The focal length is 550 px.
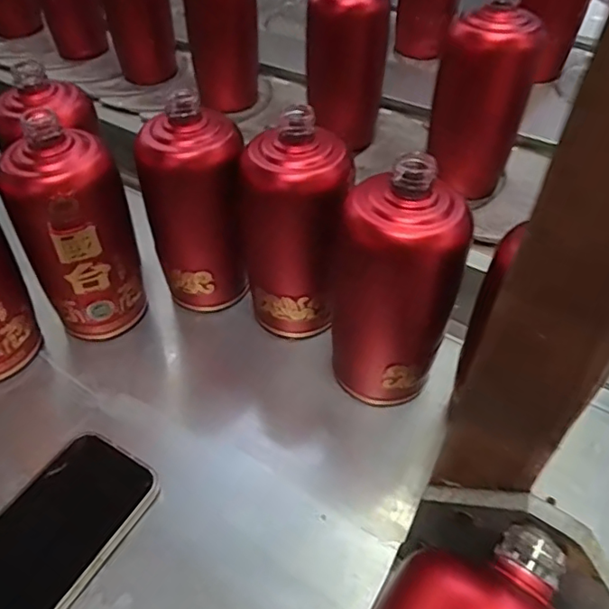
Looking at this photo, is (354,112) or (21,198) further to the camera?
(354,112)

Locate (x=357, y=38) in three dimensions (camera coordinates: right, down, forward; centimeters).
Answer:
(5.3, -26.4, 53.5)

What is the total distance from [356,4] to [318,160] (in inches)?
9.38

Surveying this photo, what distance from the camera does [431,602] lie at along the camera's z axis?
22.3cm

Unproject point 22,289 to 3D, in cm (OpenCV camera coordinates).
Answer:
(-21.4, -1.2, 40.8)

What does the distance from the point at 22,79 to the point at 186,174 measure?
15.5cm

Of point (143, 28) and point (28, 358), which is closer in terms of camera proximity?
point (28, 358)

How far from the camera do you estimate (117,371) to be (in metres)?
0.449

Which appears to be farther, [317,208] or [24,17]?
[24,17]

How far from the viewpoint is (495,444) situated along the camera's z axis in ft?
0.797

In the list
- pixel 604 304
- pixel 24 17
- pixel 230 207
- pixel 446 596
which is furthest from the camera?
pixel 24 17

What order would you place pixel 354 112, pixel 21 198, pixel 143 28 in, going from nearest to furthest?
1. pixel 21 198
2. pixel 354 112
3. pixel 143 28

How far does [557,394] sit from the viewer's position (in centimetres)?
20.5

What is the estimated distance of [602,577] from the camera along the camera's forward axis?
24.0cm

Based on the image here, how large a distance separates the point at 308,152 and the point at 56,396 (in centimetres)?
27.2

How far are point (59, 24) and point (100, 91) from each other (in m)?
0.160

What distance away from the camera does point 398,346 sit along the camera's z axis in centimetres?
38.3

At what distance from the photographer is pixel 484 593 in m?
0.222

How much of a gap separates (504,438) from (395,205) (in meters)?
0.153

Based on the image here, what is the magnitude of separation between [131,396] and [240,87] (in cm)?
41.3

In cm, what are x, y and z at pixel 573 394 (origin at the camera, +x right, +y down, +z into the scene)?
(9.3, 3.1, 20.0)

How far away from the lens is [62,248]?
1.261ft

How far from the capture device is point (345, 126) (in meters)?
0.588
